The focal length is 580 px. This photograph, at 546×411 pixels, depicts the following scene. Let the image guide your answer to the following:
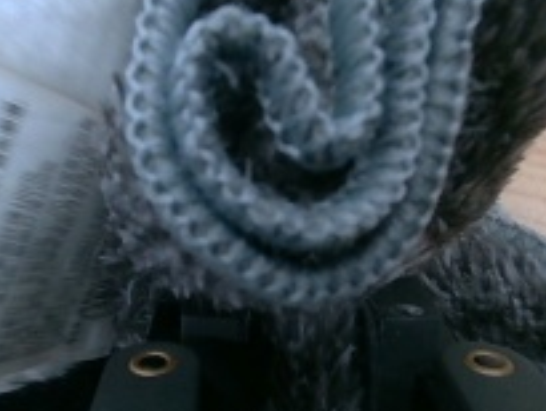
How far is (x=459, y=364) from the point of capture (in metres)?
0.071

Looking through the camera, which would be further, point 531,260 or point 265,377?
point 531,260

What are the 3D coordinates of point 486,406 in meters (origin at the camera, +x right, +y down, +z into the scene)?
(0.023, 0.022, 0.063)

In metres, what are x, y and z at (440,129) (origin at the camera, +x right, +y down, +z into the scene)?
(0.022, -0.010, 0.077)

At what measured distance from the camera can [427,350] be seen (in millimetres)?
75

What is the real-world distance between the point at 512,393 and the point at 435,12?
0.047 m

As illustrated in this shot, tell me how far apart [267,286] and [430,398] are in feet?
0.081

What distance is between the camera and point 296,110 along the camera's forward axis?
0.237 feet

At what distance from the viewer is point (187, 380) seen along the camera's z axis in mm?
66

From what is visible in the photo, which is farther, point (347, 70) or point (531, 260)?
point (531, 260)

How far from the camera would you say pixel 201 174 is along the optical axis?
0.071 m

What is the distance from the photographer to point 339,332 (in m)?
0.078

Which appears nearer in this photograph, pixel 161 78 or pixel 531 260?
pixel 161 78

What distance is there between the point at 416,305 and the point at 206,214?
0.099 feet

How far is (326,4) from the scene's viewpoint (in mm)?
77

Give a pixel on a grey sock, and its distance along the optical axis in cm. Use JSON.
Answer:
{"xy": [315, 118], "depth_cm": 7.2}

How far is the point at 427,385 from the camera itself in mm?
73

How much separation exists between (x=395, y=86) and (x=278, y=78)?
1.5cm
